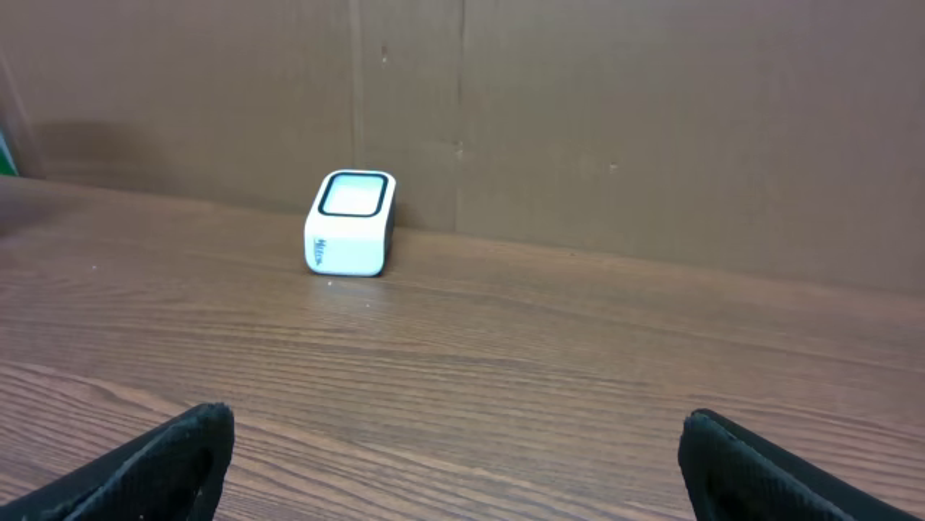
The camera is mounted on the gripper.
The forward offset of the white barcode scanner from the gripper's fingertips along the gripper's axis is forty-two centimetres.
With respect to the gripper tips, the lateral displacement of the white barcode scanner is twelve centimetres to the left.
